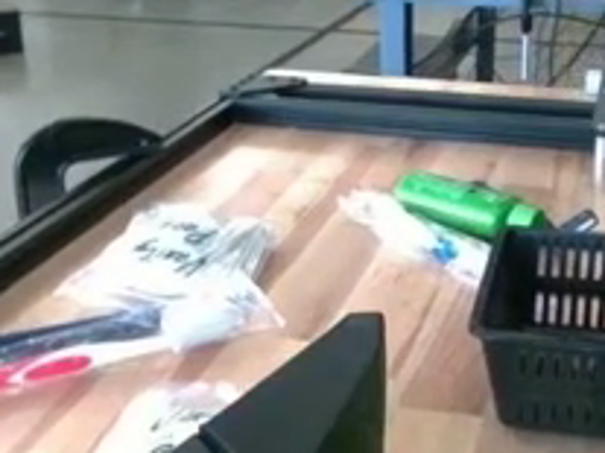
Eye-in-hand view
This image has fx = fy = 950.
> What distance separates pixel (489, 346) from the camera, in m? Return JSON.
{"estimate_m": 0.363}
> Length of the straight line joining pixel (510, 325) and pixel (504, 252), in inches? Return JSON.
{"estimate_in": 1.3}
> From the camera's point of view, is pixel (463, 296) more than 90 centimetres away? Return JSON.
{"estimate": false}
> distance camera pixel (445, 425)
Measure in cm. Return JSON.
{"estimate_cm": 40.0}
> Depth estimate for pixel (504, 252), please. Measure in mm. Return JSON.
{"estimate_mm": 432}
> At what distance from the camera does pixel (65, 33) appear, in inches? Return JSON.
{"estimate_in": 170.3}
